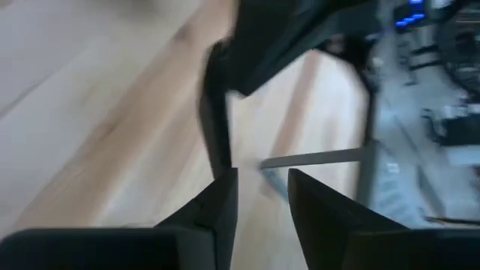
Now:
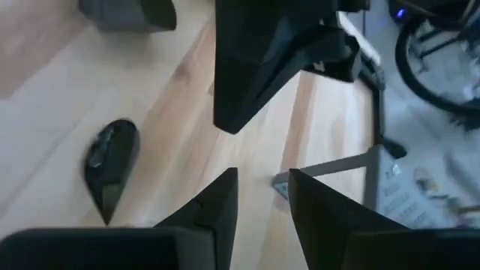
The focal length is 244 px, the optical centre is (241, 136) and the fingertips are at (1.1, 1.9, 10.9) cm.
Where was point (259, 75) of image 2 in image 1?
[287, 29]
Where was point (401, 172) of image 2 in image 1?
[399, 172]
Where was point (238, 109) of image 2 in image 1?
[255, 70]
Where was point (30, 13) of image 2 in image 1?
out of view
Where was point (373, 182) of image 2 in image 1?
[368, 178]
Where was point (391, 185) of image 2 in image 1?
[386, 183]
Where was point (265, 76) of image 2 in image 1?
[292, 33]
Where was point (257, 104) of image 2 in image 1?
[275, 67]
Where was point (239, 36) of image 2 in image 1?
out of view
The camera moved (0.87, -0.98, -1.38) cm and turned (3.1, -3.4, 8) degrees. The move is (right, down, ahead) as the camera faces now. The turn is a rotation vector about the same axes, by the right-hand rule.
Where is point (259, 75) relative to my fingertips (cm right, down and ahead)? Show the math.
Match in image 1: (287, 29)
Lens distortion: small
With the camera's turn undone = (287, 29) rotated by (-3.1, 3.4, -8) degrees = (287, 37)
Disparity in y = 37 - 75 = -38 px
Pixels from centre = 37 - 136 = -99 px
Depth = (focal length * move down - pixels from centre * move ahead) / disparity = (244 * (-0.98) - (-99) * (-1.38)) / (-38) = (-239.12 - 136.62) / (-38) = -375.74 / (-38) = 9.9 cm
Right of the camera = (x - centre x) * depth / focal length = (259 - 241) * 9.9 / 244 = 0.7 cm
Down from the camera = (y - centre y) * depth / focal length = (75 - 136) * 9.9 / 244 = -2.5 cm
Offset = (right, down, depth) - fingertips = (0.7, -2.5, 9.9) - (1.1, 1.9, 10.9) = (-0.4, -4.4, -1.0) cm
If I closed now, would that point be between the fingertips? no
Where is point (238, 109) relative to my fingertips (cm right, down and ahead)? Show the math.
Match in image 1: (255, 70)
Lens distortion: small
With the camera's turn undone = (255, 70) rotated by (-3.1, 3.4, -8) degrees = (261, 81)
Disparity in y = 81 - 109 = -28 px
Pixels from centre = 81 - 136 = -55 px
Depth = (focal length * move down - pixels from centre * move ahead) / disparity = (244 * (-0.98) - (-55) * (-1.38)) / (-28) = (-239.12 - 75.9) / (-28) = -315.02 / (-28) = 11.3 cm
Right of the camera = (x - centre x) * depth / focal length = (238 - 241) * 11.3 / 244 = -0.1 cm
Down from the camera = (y - centre y) * depth / focal length = (109 - 136) * 11.3 / 244 = -1.3 cm
Offset = (right, down, depth) - fingertips = (-0.1, -1.3, 11.3) - (1.1, 1.9, 10.9) = (-1.2, -3.2, 0.4) cm
If I closed now, would that point be between the fingertips? no
